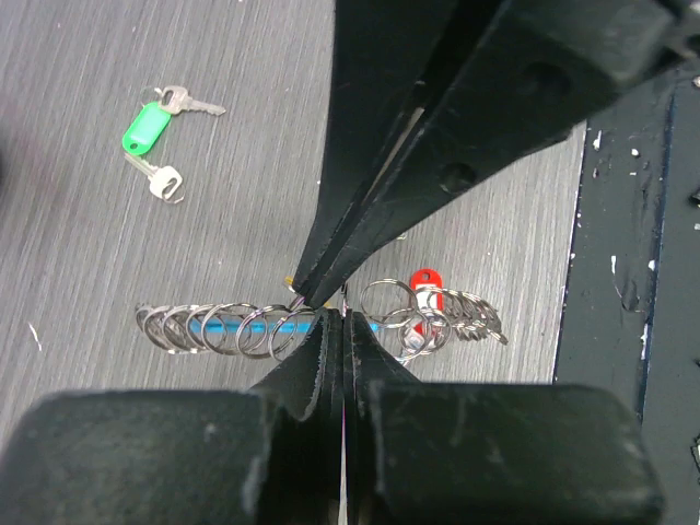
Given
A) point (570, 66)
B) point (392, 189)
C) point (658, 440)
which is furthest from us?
point (658, 440)

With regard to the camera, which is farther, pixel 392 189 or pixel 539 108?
pixel 392 189

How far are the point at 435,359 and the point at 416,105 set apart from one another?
23.9cm

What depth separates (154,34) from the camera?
1.148 feet

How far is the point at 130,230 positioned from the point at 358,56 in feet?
0.962

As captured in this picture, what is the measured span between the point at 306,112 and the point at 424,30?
278 millimetres

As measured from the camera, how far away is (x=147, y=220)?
32.5 centimetres

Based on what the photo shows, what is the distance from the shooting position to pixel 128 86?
343 mm

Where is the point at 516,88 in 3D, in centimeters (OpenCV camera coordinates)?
(2.8, -2.9, 7.1)

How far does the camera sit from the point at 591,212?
0.316 m

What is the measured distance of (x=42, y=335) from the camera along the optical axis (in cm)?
31.4

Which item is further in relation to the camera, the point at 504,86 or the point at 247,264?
the point at 247,264

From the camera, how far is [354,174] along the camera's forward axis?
110 mm

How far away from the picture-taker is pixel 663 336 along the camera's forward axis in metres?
0.299

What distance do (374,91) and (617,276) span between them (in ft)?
0.954

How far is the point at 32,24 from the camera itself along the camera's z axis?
0.355 metres

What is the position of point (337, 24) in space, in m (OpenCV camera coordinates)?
(-0.003, -0.046, 0.081)
